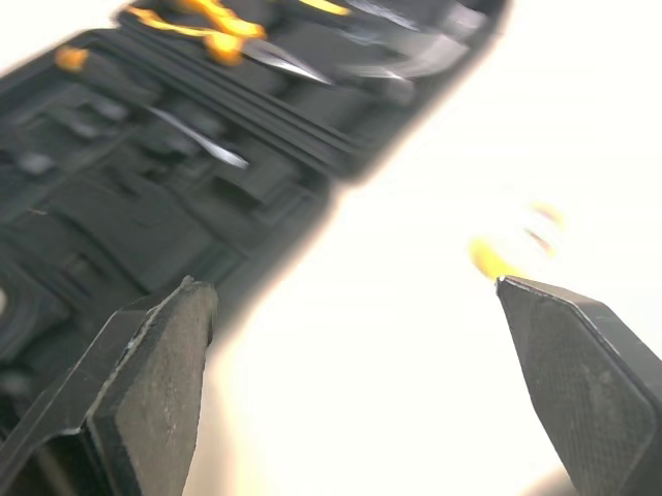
If I'm looking through this camera, how far away is the point at <56, 157>?
[A] 14.6 inches
[B] 9.2 inches
[C] 3.7 inches
[D] 5.8 inches
B
Find the depth of the point at <384, 332>.
[A] 6.8 inches
[B] 3.4 inches
A
How much distance separates the camera from the point at <423, 288>?
[A] 7.1 inches
[B] 14.0 inches
[C] 3.6 inches
A
depth of the point at <567, 458>
[A] 2.9 inches
[B] 5.9 inches
[C] 2.0 inches
[D] 4.1 inches
A
Of the point at <362, 80> and the point at <158, 367>, which lies nearer to the camera?
[A] the point at <362, 80>
[B] the point at <158, 367>
B
